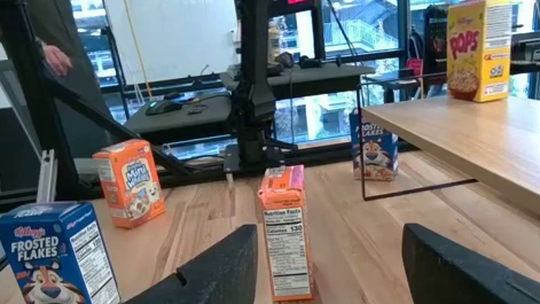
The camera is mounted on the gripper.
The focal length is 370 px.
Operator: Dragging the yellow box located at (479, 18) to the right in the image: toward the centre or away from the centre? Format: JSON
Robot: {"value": "away from the centre"}
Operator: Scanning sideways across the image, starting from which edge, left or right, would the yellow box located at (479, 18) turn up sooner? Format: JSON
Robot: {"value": "right"}
